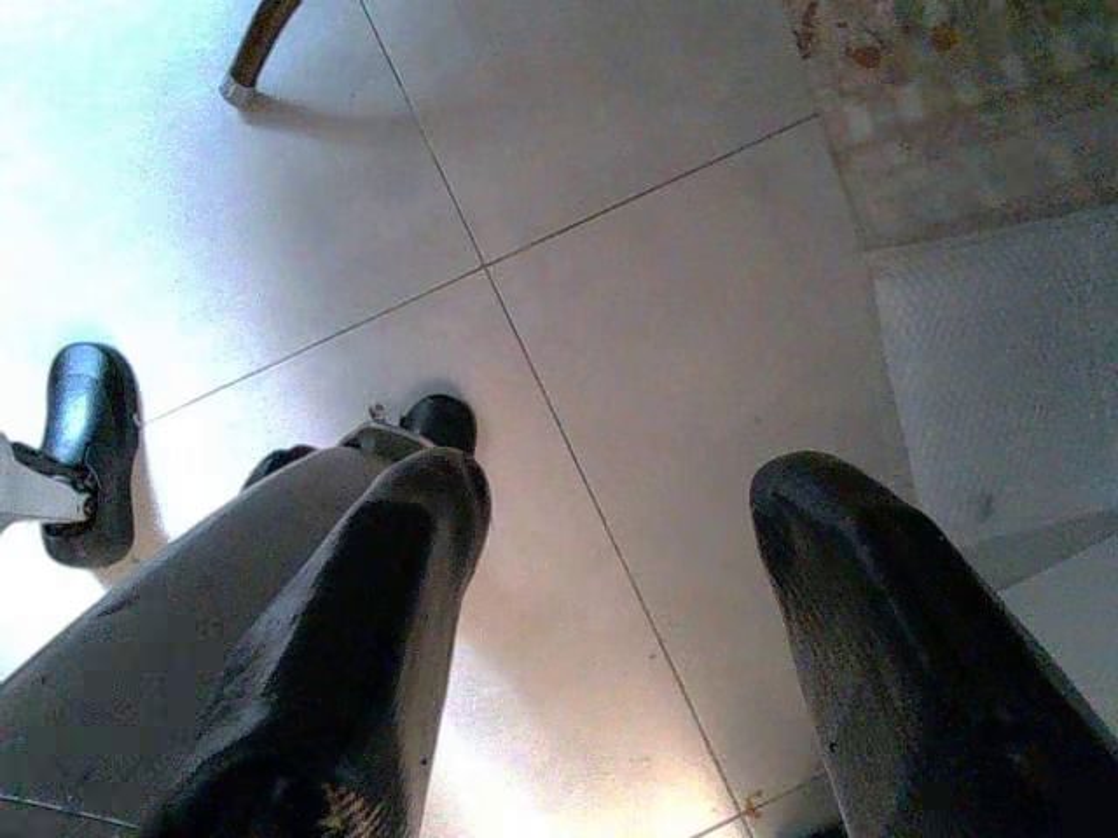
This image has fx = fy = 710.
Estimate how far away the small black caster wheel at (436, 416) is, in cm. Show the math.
Physical size ≈ 5.9 cm
Edge pixels: (415, 406), (476, 436)
Apparent size = sqrt((476 - 415)^2 + (436 - 406)^2) = 68 px
Depth = focal length * physical size / apparent size = 710 * 5.9 / 68 = 61.6 cm
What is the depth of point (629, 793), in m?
0.692
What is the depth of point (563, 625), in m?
0.663
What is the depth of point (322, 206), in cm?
60.0
